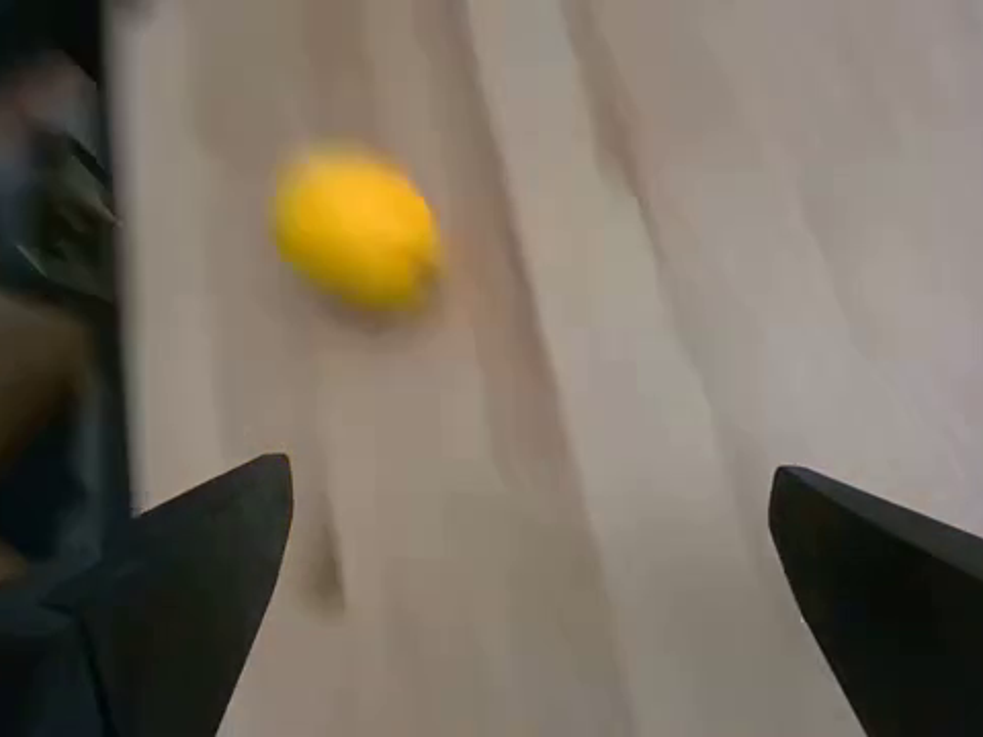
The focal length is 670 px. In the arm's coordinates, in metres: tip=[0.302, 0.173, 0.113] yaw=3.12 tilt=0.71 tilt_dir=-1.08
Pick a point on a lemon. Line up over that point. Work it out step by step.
Lemon: at (353, 215)
Spot straight below the gripper: (656, 512)
Gap right in the image ≈ -0.083 m
Gap up in the image ≈ 0.095 m
Image right, in the arm's axes = (cos(yaw), sin(yaw)) = (cos(3.12), sin(3.12)) = (-1.000, 0.022)
Image up, in the arm's axes = (-sin(yaw), cos(yaw)) = (-0.022, -1.000)
Move = gap right × image right + gap up × image up = -0.083 × (-1.000, 0.022) + 0.095 × (-0.022, -1.000) = (0.081, -0.097) m
New position = tip + move = (0.302, 0.173) + (0.081, -0.097) = (0.383, 0.076) m
Distance to move = √(0.081² + (-0.097)²) = 0.126 m
Lined up before moving (within 0.02 m)? 0.126 ≥ 0.02, so no
